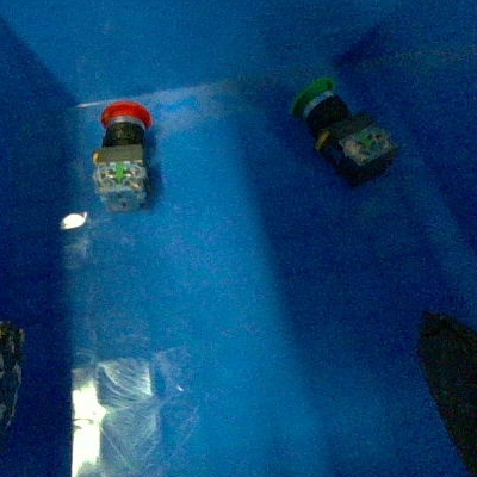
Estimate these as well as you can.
Lining the jaws up with the big blue bin at (183, 336) requires a translation of 7 mm to the left and 134 mm down.
The forward offset of the green button at (344, 130) from the gripper's fingertips along the tool axis is 247 mm.
The sideways correction needed to align the end effector with the red button at (124, 155) is 46 mm to the left.
Along the gripper's pointing direction, the big blue bin at (183, 336) lies ahead of the fingertips by 140 mm.
Relative to the end effector, the green button at (344, 130) falls on the right.
Along the gripper's pointing direction, the red button at (124, 155) lies ahead of the fingertips by 231 mm.
